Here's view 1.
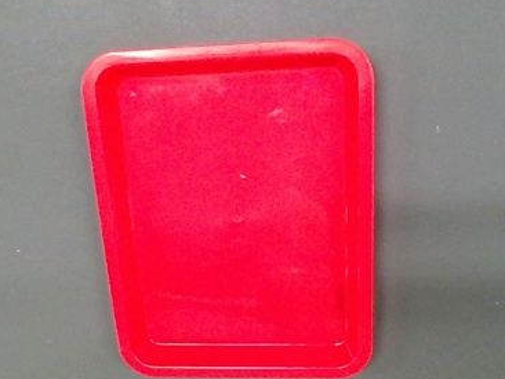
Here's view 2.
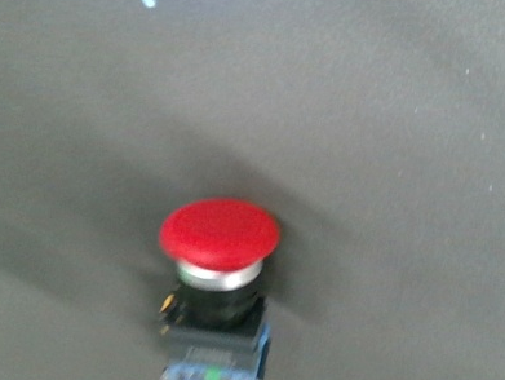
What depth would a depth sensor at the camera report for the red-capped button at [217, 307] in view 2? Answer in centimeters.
I'd estimate 16.7 centimeters.
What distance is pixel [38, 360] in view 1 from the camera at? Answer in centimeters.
It's roughly 60.7 centimeters from the lens.
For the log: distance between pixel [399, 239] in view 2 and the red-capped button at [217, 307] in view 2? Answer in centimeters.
Best guess: 7.0 centimeters.
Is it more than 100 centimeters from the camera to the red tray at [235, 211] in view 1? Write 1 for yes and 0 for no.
0
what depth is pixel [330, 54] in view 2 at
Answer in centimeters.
The camera is 16.3 centimeters from pixel [330, 54] in view 2.
